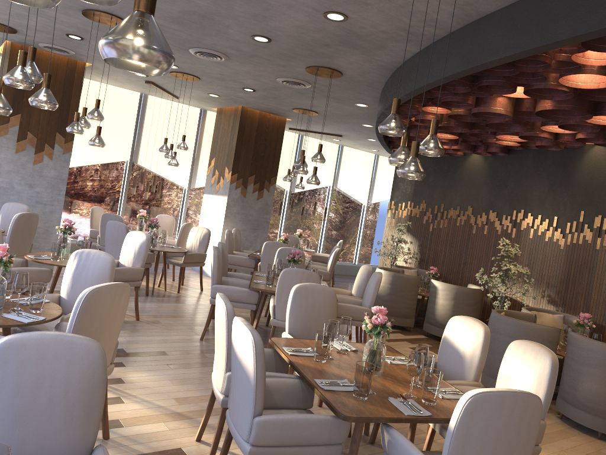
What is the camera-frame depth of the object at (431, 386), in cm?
283.5
